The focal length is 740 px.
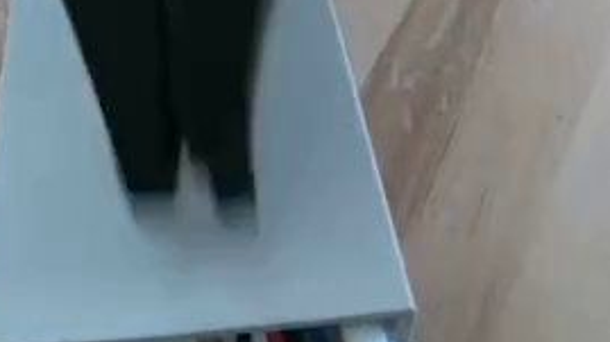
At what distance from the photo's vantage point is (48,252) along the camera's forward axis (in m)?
0.083

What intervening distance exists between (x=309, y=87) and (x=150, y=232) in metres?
0.033

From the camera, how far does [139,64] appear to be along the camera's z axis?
0.253 ft

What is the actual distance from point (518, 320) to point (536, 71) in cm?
6.3

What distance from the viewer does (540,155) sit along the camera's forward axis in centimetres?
16.0

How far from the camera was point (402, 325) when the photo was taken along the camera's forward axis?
0.085m

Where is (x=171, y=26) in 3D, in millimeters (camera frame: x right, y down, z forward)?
(-14, -15, 78)

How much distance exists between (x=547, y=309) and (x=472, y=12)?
0.259 ft

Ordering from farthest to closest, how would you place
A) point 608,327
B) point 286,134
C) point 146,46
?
point 608,327 > point 286,134 > point 146,46

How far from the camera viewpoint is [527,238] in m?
0.147

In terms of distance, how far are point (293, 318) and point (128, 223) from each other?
0.077 feet

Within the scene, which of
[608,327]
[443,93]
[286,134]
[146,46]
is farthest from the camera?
[443,93]

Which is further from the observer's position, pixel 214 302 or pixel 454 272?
pixel 454 272

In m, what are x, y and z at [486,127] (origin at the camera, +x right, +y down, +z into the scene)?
(0.037, -0.008, 0.164)

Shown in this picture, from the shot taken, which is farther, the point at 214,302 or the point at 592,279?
the point at 592,279

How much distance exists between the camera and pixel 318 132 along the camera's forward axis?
10.0cm

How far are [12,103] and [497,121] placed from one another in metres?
0.104

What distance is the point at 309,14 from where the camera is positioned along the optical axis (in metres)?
0.117

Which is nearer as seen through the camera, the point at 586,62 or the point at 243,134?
the point at 243,134

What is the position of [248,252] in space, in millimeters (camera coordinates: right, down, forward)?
(-7, 10, 86)

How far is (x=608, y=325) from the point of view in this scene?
5.35 inches

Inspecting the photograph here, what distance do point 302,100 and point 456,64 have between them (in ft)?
0.264

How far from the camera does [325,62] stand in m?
0.110
